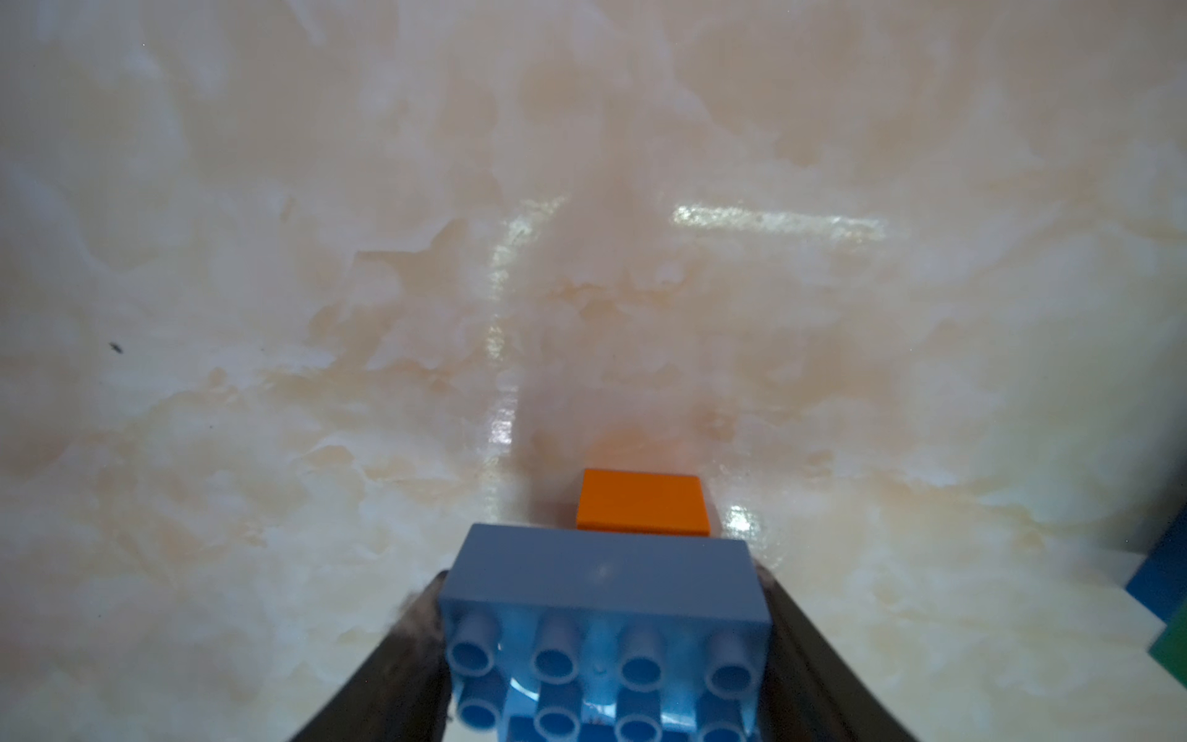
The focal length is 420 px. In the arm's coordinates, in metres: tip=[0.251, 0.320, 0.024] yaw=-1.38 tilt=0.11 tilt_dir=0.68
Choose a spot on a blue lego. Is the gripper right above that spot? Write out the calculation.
Blue lego: pixel (608, 635)
Where the gripper would land: (593, 603)
Offset right in the picture ≈ 0.002 m
Offset up in the picture ≈ 0.013 m, ignoring height (the point only appears below the landing spot because of the viewpoint)
Picture right, in the arm's axes = (cos(yaw), sin(yaw)) = (cos(-1.38), sin(-1.38)) = (0.190, -0.982)
Picture up, in the arm's axes = (-sin(yaw), cos(yaw)) = (0.982, 0.190)
Move = offset right * picture right + offset up * picture up = 0.002 * (0.190, -0.982) + 0.013 * (0.982, 0.190) = (0.013, 0.001) m
New position = tip + move = (0.251, 0.320) + (0.013, 0.001) = (0.264, 0.321) m
Length of the move = sqrt(0.013^2 + 0.001^2) = 0.013 m
Lined up (within 0.02 m)? 0.013 < 0.02, so yes
